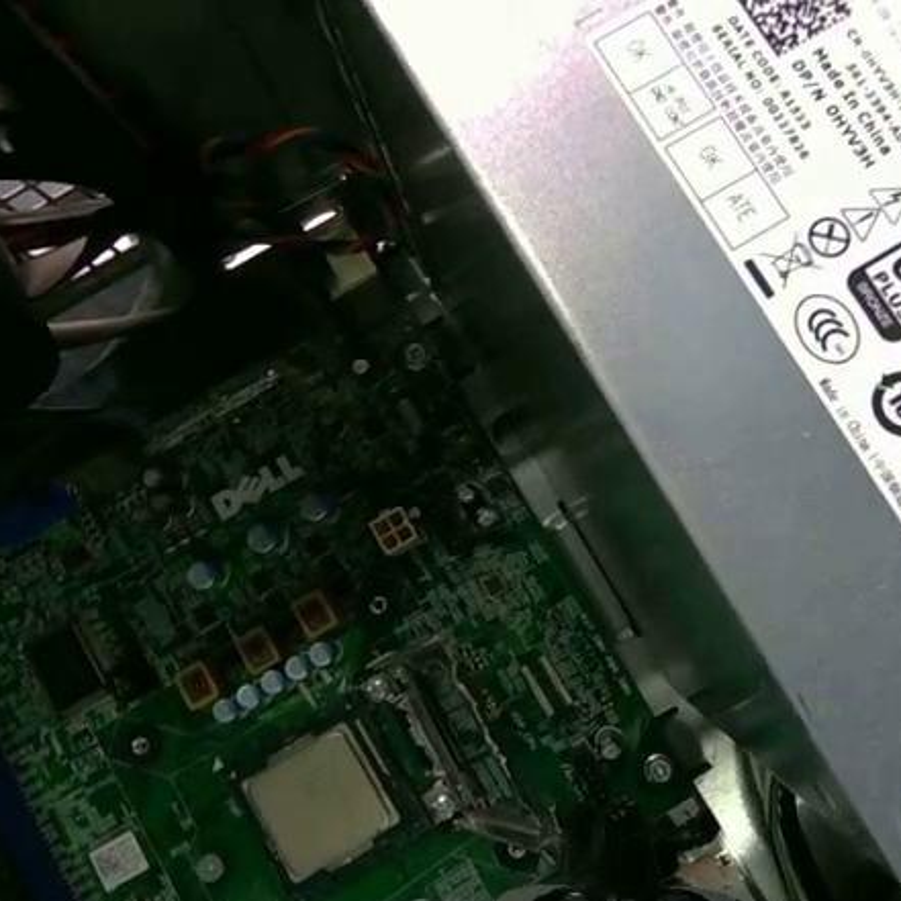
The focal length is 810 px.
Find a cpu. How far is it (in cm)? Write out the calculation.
Location: (319, 799)
Edges: (287, 746), (351, 860)
Span in the image = √((351 - 287)² + (860 - 746)²) = 131 px
True span ≈ 3.4 cm
Depth = focal length · true span / span in the image = 810 · 3.4 / 131 = 21.0 cm
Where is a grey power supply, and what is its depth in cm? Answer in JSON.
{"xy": [867, 409], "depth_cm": 8.4}
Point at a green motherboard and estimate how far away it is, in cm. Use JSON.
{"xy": [154, 615], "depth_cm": 22.2}
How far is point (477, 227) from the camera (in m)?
0.104
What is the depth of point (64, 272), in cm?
13.4
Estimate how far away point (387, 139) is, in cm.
15.0
